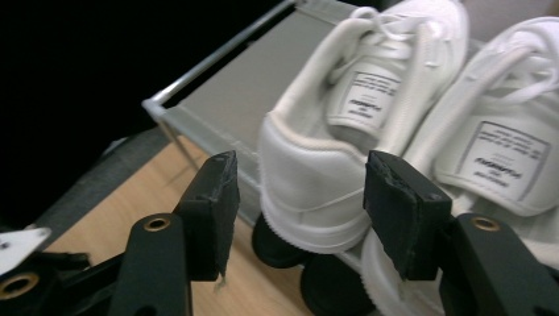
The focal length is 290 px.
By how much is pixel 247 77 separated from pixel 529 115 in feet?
0.849

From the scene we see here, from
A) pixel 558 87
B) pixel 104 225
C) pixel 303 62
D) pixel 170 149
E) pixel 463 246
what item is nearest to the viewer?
pixel 463 246

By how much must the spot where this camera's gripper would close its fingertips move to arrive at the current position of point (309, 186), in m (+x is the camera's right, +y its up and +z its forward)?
(0.008, -0.010, 0.050)

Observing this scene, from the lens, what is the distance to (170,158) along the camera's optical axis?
0.528m

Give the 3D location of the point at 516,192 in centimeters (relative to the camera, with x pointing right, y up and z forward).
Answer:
(12.8, -1.9, 15.3)

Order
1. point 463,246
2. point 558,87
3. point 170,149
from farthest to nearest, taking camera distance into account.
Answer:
point 170,149, point 558,87, point 463,246

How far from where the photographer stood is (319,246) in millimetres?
181

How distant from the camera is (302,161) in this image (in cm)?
15.4

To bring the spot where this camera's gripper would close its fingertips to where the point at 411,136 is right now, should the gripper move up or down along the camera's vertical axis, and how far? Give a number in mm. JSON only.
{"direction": "up", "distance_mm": 19}

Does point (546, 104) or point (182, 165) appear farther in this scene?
point (182, 165)

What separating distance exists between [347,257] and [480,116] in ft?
0.395

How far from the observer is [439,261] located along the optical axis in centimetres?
7.2

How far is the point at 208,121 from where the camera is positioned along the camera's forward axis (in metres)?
0.303

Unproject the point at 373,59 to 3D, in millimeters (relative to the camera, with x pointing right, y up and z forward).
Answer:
(70, 72, 210)

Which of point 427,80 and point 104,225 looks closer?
point 427,80

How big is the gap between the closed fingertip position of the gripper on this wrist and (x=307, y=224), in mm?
75

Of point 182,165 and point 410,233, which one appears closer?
point 410,233

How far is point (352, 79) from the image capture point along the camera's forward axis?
0.212m

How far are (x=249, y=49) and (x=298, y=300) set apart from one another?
0.325 m

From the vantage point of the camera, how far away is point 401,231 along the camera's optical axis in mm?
78

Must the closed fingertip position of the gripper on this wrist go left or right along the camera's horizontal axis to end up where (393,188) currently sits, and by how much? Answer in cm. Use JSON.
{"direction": "right", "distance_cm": 2.4}

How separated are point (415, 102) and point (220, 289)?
341 mm

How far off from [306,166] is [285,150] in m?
0.014

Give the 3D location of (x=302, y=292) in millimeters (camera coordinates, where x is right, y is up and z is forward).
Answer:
(28, -161, 338)

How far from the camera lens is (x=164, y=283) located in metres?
0.052

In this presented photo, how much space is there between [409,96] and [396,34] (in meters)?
0.064

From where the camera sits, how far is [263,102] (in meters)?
0.309
